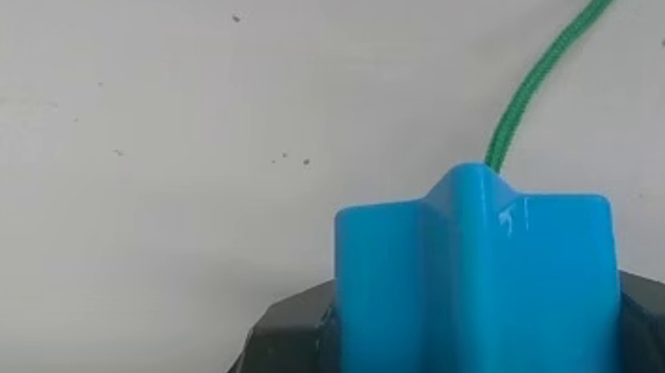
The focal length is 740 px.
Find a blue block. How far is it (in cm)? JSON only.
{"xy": [476, 327], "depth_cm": 7.6}
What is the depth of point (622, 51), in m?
0.146
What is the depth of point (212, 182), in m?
0.129
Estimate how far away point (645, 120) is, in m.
0.141
